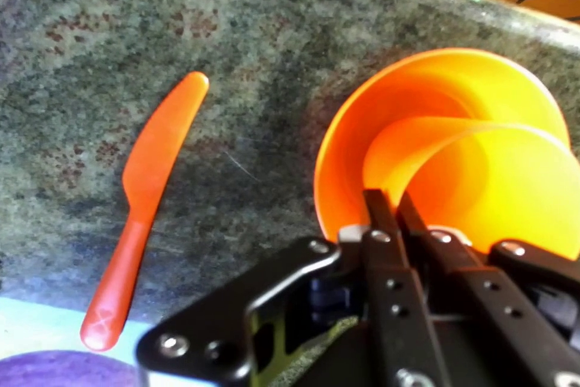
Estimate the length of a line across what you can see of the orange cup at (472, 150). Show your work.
True size ≈ 9.8 cm
Edge pixels: (323, 139), (576, 158)
Size in the image = sqrt((576 - 323)^2 + (158 - 139)^2) = 254 px
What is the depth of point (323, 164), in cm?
19.7
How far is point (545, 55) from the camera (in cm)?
23.6
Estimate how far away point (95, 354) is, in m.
0.267
